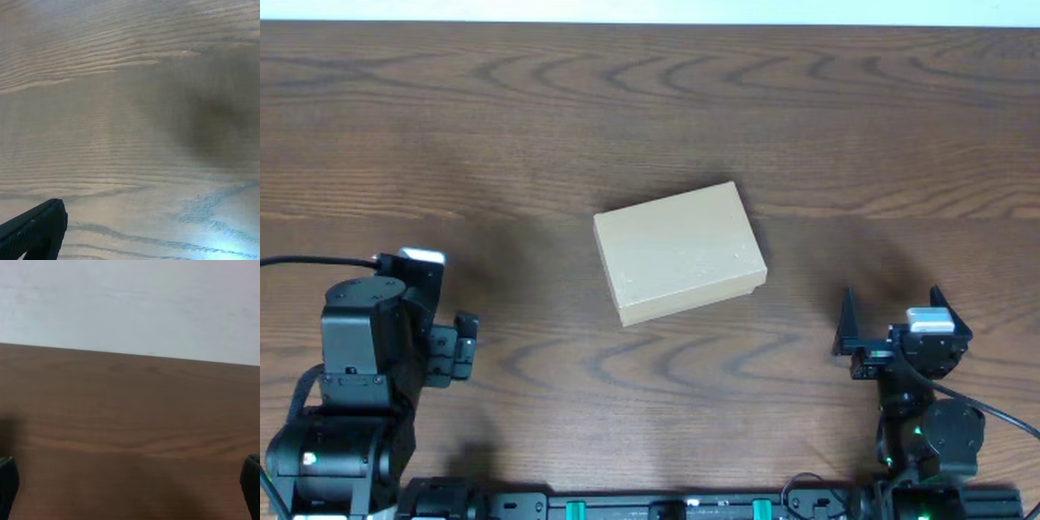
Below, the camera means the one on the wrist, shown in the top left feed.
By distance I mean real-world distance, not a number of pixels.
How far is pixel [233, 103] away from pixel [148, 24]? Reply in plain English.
Pixel [233, 103] and pixel [148, 24] are 19.5 centimeters apart.

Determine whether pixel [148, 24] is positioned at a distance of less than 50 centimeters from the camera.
yep

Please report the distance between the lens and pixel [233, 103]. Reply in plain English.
Along the camera's viewing axis, pixel [233, 103] is 28.8 centimeters out.

